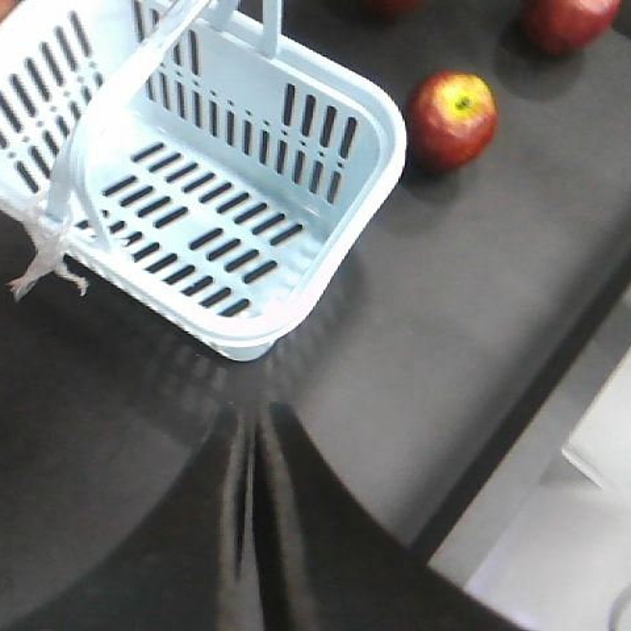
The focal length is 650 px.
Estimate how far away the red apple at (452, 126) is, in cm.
49.9
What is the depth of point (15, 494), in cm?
47.7
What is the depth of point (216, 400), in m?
0.498
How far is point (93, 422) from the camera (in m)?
0.494
